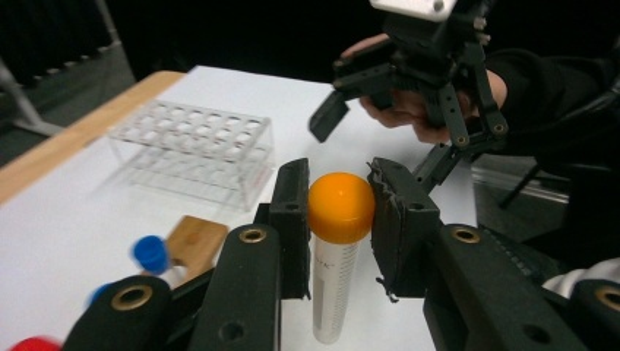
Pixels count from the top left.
Measure the point at (x=342, y=224) to the point at (x=429, y=190), straight line. In centimeters, please. Use a full sentence.
In the real scene, the point at (x=342, y=224) and the point at (x=429, y=190) are separated by 14.2 centimetres, point to point.
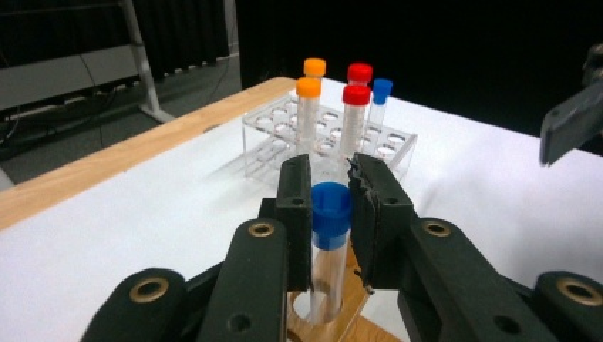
Measure the point at (x=259, y=50) to the point at (x=252, y=39), straight line. In centimeters, please. Use a full sentence.
In the real scene, the point at (x=259, y=50) and the point at (x=252, y=39) are separated by 5.8 centimetres, point to point.
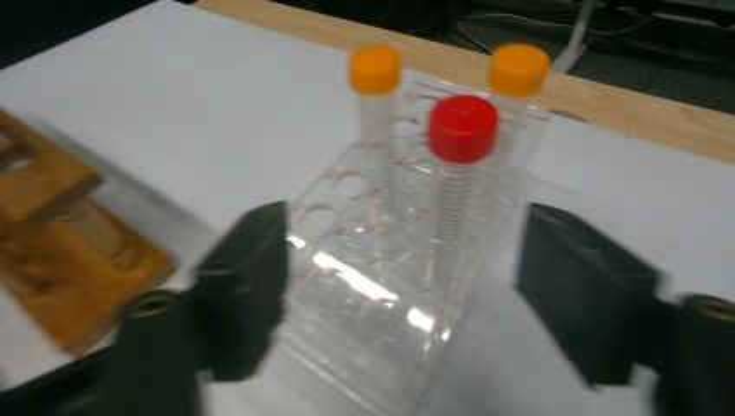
Measure the red-capped tube seen at (x=463, y=127) to the point at (x=224, y=390), straight line. In centimeters, please. Use a full sentence.
In the real scene, the red-capped tube seen at (x=463, y=127) and the point at (x=224, y=390) are separated by 17.0 centimetres, point to point.
